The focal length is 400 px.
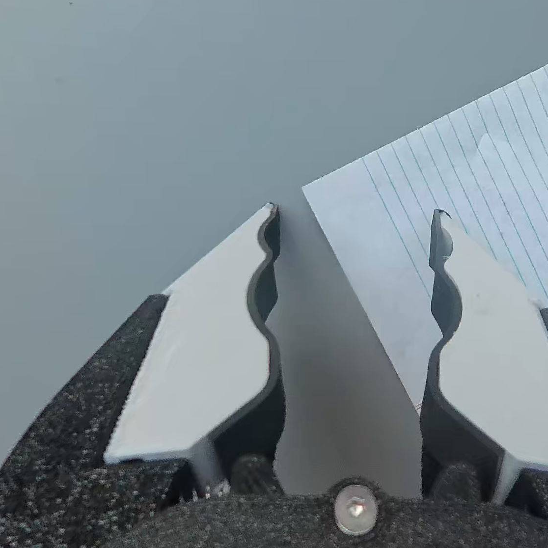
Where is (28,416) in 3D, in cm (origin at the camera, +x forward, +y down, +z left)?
(17.4, 5.3, 8.7)

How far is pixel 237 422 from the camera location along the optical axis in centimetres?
7.0

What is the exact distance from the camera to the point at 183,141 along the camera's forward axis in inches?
6.12

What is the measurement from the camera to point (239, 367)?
8.0 centimetres

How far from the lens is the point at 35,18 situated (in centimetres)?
15.5

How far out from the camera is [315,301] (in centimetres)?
15.8

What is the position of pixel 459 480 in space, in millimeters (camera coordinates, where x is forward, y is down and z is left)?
(55, 30, -28)

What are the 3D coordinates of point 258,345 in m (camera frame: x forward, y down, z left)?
(0.083, 0.014, 0.002)

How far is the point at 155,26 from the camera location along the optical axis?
15.1cm

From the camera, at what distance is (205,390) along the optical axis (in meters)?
0.077

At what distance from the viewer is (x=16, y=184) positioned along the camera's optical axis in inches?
6.44

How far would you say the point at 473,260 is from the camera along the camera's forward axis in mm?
97
